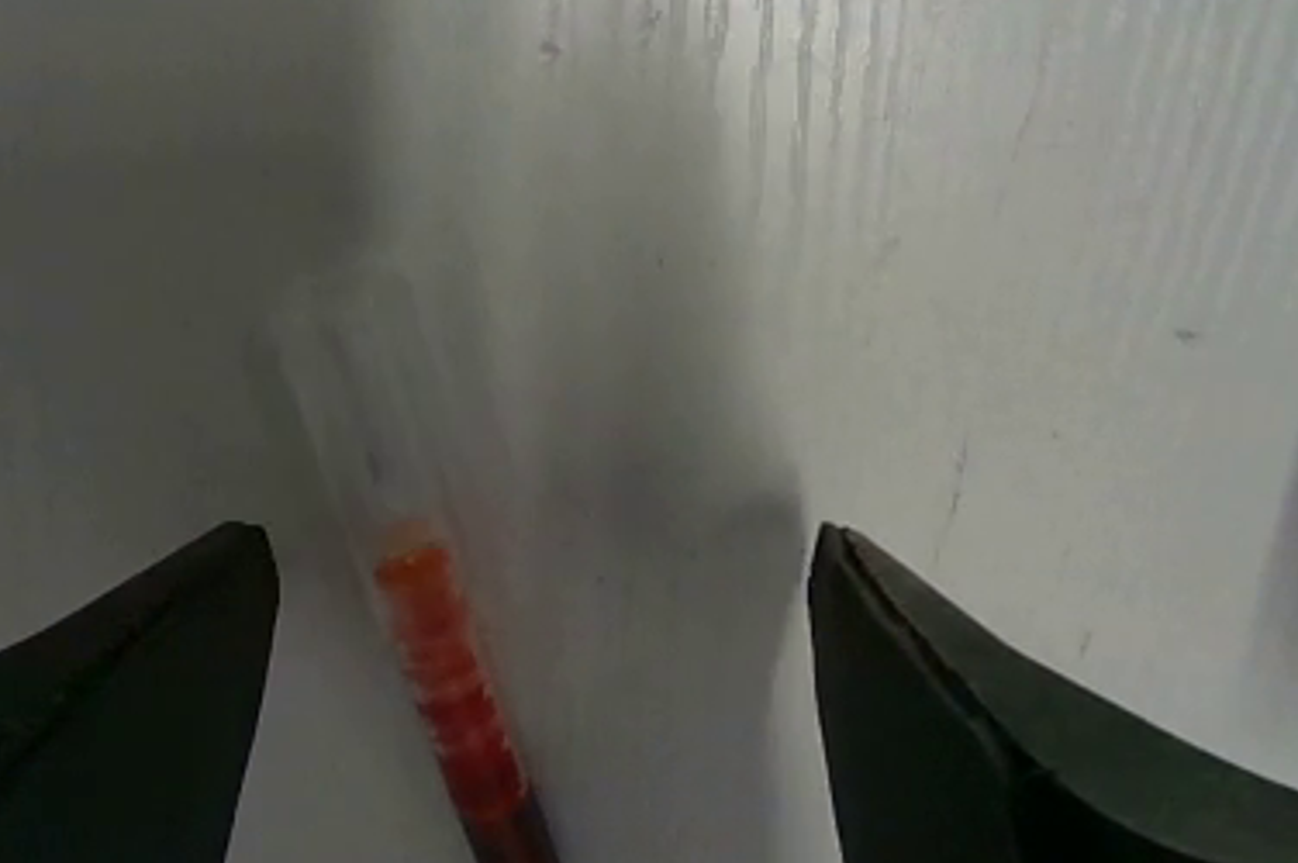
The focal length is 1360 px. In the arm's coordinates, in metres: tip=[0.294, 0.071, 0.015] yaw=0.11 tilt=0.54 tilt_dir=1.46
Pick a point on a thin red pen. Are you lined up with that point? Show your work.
Thin red pen: pixel (474, 764)
Spot straight below the gripper: (533, 533)
Offset right in the picture ≈ -0.008 m
Offset up in the picture ≈ -0.027 m
Picture right, in the arm's axes = (cos(yaw), sin(yaw)) = (cos(0.11), sin(0.11)) = (0.994, 0.110)
Picture up, in the arm's axes = (-sin(yaw), cos(yaw)) = (-0.110, 0.994)
Move = offset right * picture right + offset up * picture up = -0.008 * (0.994, 0.110) + (-0.027) * (-0.110, 0.994) = (-0.005, -0.028) m
New position = tip + move = (0.294, 0.071) + (-0.005, -0.028) = (0.289, 0.043) m
Length of the move = sqrt((-0.005)^2 + (-0.028)^2) = 0.028 m
Lined up (within 0.02 m)? 0.028 >= 0.02, so no
